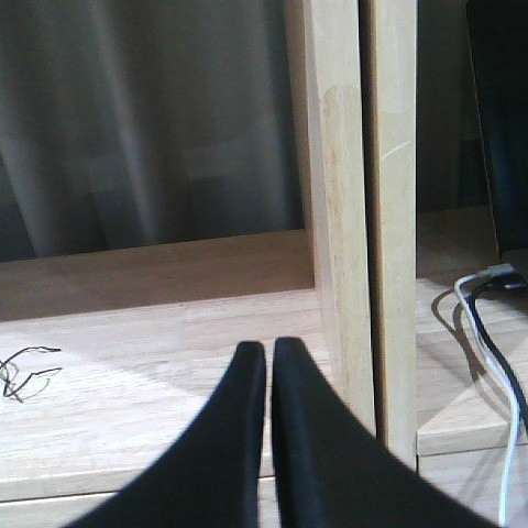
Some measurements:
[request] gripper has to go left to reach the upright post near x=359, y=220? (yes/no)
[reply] No
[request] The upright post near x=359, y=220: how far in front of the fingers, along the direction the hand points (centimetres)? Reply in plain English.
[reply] The approach-axis offset between the TCP and the upright post near x=359, y=220 is 13.8 cm.
